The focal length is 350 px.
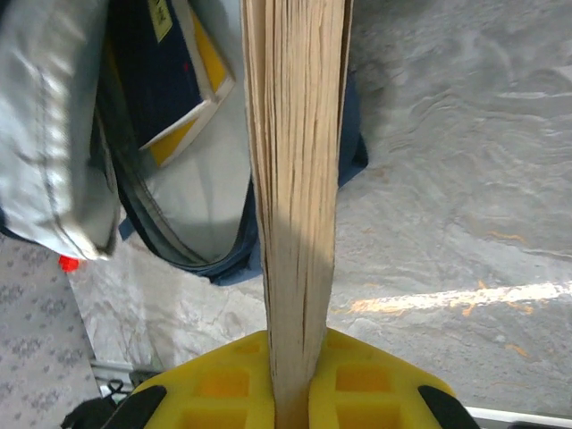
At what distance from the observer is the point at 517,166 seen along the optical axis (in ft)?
0.697

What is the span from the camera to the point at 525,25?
0.196 metres

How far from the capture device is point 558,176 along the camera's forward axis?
7.93 inches

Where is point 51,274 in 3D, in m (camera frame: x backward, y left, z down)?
(-0.764, 0.521, 0.132)

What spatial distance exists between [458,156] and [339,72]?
200mm

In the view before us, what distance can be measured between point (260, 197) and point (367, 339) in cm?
27.7

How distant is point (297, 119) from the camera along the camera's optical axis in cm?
6.3

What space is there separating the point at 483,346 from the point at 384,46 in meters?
0.226

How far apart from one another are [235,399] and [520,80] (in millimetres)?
232

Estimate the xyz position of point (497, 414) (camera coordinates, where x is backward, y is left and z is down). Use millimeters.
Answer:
(-253, -154, 146)

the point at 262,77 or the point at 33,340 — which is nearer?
the point at 262,77

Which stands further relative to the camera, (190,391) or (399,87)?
(399,87)

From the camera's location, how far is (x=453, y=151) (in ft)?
0.764

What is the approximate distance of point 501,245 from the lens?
0.745 ft

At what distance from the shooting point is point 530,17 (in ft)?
0.635

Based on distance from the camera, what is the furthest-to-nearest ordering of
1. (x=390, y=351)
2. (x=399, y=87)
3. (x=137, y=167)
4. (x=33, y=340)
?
(x=33, y=340)
(x=137, y=167)
(x=390, y=351)
(x=399, y=87)

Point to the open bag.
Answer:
(200, 192)

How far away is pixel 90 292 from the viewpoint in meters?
0.687
